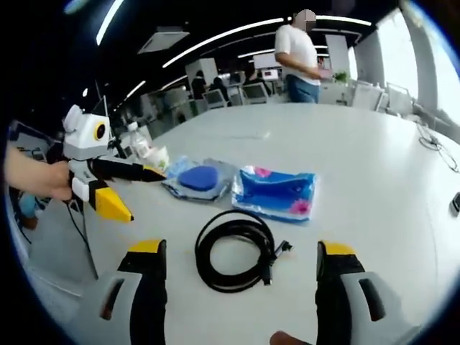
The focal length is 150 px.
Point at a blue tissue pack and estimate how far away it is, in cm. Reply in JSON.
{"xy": [272, 194], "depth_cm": 24.9}
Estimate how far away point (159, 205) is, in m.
0.303
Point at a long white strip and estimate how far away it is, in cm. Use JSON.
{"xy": [175, 59], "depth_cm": 358.2}
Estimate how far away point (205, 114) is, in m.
1.095
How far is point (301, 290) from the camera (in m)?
0.125
